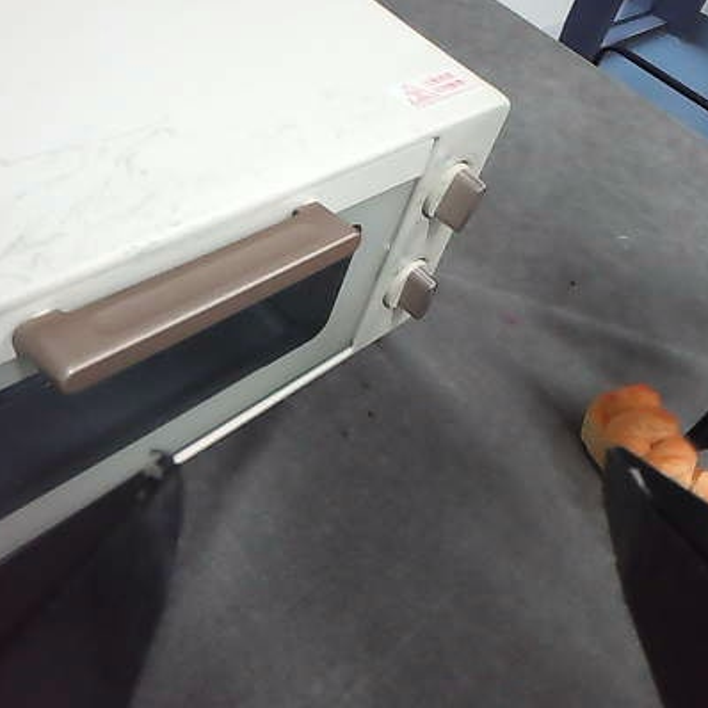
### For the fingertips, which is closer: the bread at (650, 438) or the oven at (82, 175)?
The oven

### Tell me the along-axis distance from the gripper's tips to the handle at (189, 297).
16.0 cm

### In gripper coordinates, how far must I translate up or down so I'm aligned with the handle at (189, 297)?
3.4 cm down

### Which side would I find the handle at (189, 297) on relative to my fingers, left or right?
Left

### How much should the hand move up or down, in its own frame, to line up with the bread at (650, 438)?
19.4 cm down

